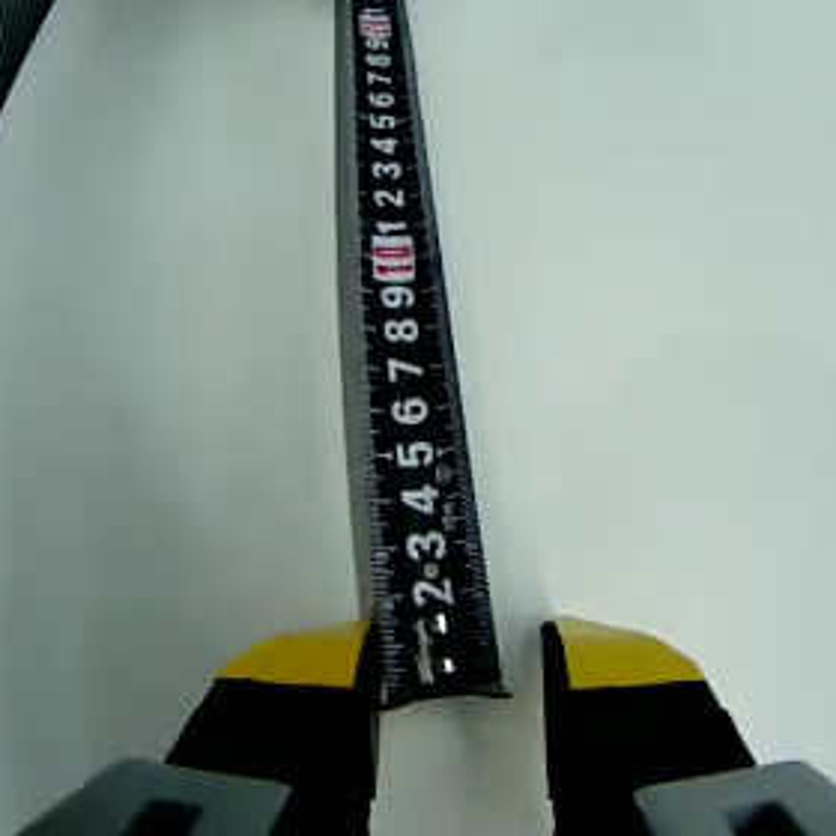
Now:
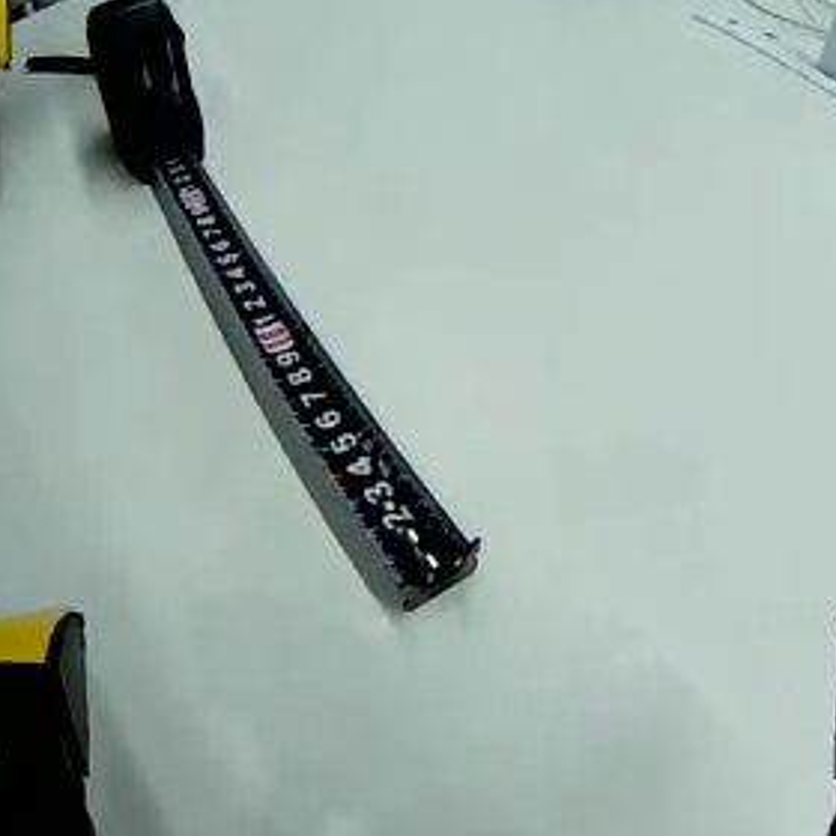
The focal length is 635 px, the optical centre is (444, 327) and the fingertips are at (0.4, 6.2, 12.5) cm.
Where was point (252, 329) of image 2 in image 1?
[370, 236]
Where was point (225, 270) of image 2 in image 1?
[373, 136]
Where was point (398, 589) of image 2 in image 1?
[389, 670]
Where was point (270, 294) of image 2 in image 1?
[414, 192]
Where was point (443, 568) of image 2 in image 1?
[456, 680]
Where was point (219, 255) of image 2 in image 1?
[375, 112]
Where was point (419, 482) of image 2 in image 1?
[482, 562]
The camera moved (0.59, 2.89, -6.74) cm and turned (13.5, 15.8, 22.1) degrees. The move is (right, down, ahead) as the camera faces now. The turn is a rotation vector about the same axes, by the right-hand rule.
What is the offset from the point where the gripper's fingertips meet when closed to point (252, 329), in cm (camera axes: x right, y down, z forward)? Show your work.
In image 1: (370, 236)
Lens distortion: small
Corrected for the turn = (370, 236) rotated by (-13.5, -15.8, -22.1) degrees = (183, 455)
Disparity in y = 455 - 329 = 126 px
Pixels from centre = 455 - 327 = 128 px
Depth = (focal length * move down - pixels from centre * move ahead) / disparity = (635 * 2.89 - 128 * (-6.74)) / 126 = (1835.15 - (-862.72)) / 126 = 2697.87 / 126 = 21.4 cm
Right of the camera: about -6.7 cm
Down from the camera: about 0.1 cm
From the fingertips = (right, down, depth) - fingertips = (-6.7, 0.1, 21.4) - (0.4, 6.2, 12.5) = (-7.1, -6.1, 8.9) cm
Between the fingers? no
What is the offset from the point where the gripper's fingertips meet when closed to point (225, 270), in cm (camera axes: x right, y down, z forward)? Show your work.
In image 1: (373, 136)
Lens distortion: small
Corrected for the turn = (373, 136) rotated by (-13.5, -15.8, -22.1) degrees = (152, 356)
Disparity in y = 356 - 270 = 86 px
Pixels from centre = 356 - 327 = 29 px
Depth = (focal length * move down - pixels from centre * move ahead) / disparity = (635 * 2.89 - 29 * (-6.74)) / 86 = (1835.15 - (-195.46)) / 86 = 2030.61 / 86 = 23.6 cm
Right of the camera: about -8.5 cm
Down from the camera: about -2.2 cm
From the fingertips = (right, down, depth) - fingertips = (-8.5, -2.2, 23.6) - (0.4, 6.2, 12.5) = (-8.9, -8.4, 11.1) cm
Between the fingers? no
